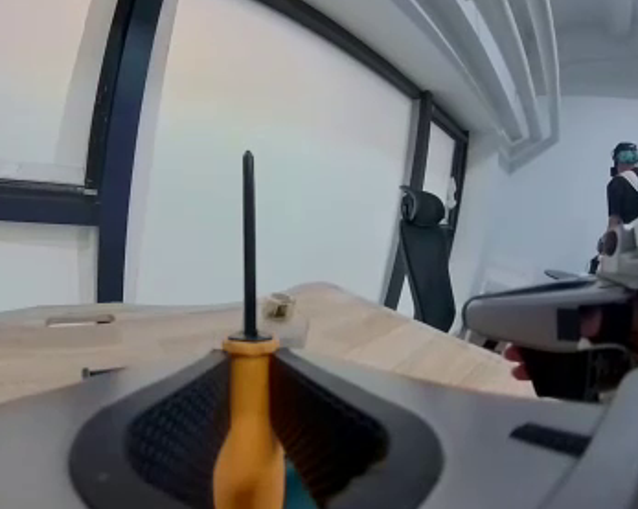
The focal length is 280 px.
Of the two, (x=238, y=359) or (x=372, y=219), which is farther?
(x=372, y=219)

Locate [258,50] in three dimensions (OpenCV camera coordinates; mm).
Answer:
(-176, -711, 801)

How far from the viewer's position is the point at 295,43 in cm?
90.1

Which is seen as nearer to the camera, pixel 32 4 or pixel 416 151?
pixel 32 4

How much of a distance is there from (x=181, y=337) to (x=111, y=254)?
1.251 feet

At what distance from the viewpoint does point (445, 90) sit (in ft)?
5.004

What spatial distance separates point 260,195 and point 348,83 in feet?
2.307

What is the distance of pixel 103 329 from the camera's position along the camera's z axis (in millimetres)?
348

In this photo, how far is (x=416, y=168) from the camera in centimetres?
168.6

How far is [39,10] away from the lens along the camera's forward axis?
11.46 inches

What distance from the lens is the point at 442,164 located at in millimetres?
2147

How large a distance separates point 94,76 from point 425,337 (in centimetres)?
102.4

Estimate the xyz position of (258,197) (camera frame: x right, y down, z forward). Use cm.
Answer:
(-21.5, -20.7, 97.7)

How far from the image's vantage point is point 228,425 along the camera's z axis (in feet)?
0.334

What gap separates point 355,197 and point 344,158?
0.214m

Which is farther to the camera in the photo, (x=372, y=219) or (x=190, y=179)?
(x=372, y=219)

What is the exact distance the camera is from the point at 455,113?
1887 mm

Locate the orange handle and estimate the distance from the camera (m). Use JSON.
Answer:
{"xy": [245, 443], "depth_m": 0.102}
